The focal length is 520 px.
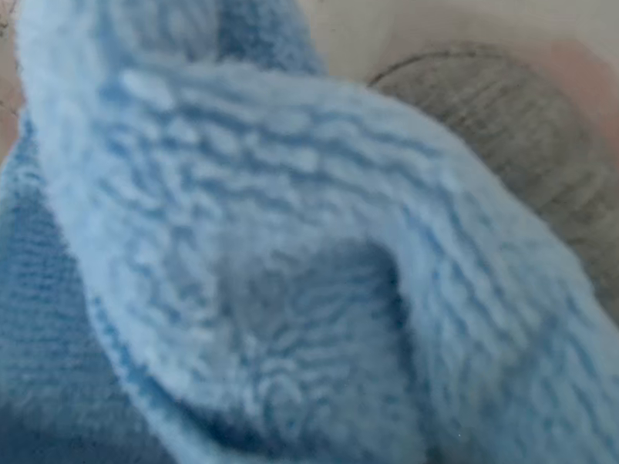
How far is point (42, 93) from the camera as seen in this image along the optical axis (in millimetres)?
61

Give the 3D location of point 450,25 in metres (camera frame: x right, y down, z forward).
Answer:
(0.028, -0.038, 0.097)

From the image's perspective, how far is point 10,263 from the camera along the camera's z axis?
3.37 inches

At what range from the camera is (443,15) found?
97 mm

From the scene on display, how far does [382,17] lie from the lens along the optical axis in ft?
0.345

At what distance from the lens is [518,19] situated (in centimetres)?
8.9

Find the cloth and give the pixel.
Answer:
(253, 213)

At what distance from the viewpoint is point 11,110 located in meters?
0.231

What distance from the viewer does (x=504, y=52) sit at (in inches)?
3.68

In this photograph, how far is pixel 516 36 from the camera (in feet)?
0.298
